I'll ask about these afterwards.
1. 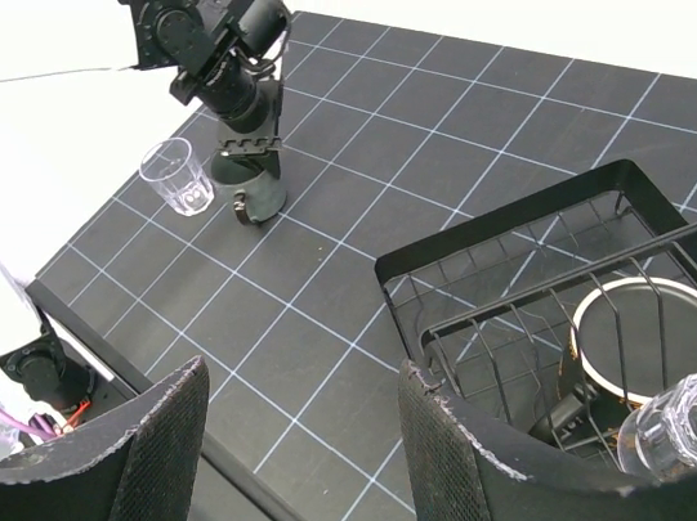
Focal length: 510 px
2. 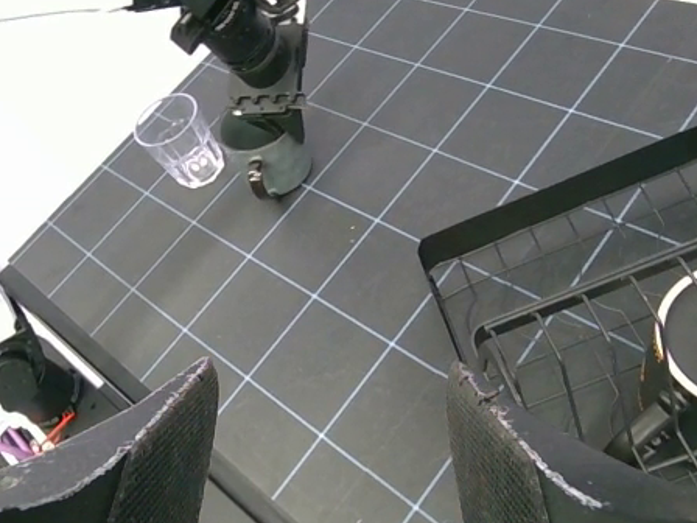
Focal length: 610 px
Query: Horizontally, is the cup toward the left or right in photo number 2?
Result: left
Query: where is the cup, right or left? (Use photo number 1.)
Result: left
